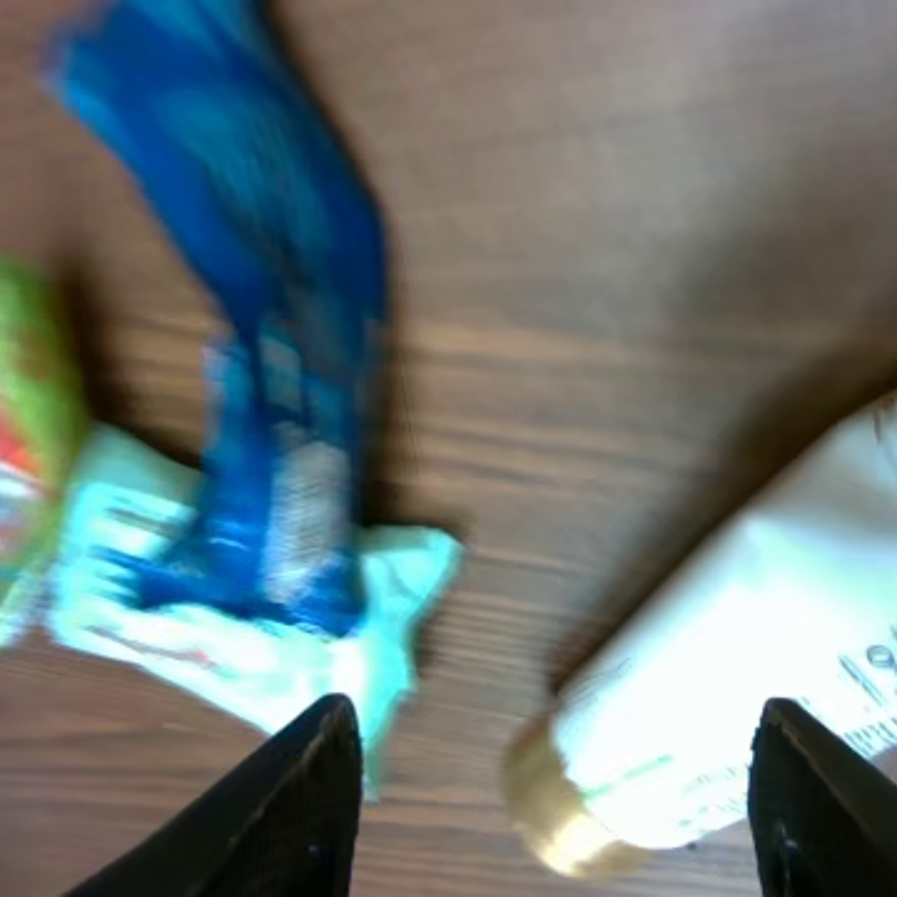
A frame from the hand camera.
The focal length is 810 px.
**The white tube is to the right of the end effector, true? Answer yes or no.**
yes

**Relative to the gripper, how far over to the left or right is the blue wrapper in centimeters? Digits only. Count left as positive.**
8.3

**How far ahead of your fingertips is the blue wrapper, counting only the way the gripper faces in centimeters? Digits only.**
11.9

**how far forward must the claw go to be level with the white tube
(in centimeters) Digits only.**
6.3

